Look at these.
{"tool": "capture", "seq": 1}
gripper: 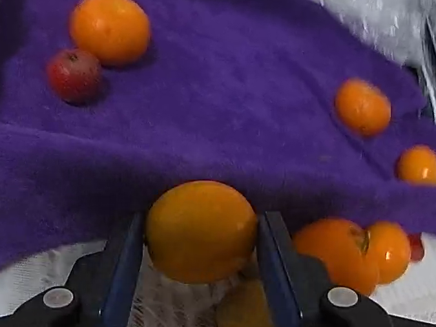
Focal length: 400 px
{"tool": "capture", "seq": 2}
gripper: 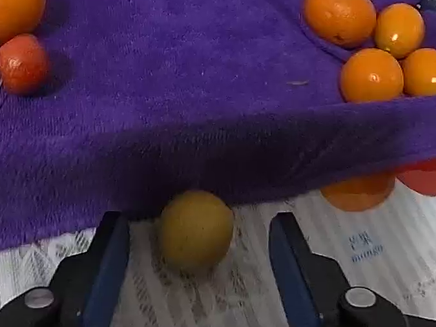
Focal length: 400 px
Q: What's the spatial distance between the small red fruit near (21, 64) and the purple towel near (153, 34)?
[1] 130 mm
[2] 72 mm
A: [2] 72 mm
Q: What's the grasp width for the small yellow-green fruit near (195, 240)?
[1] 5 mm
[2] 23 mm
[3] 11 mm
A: [2] 23 mm
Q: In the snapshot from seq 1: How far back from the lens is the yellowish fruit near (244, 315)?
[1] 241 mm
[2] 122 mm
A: [2] 122 mm
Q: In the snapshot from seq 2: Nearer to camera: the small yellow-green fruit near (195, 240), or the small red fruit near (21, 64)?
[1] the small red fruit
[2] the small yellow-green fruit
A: [2] the small yellow-green fruit
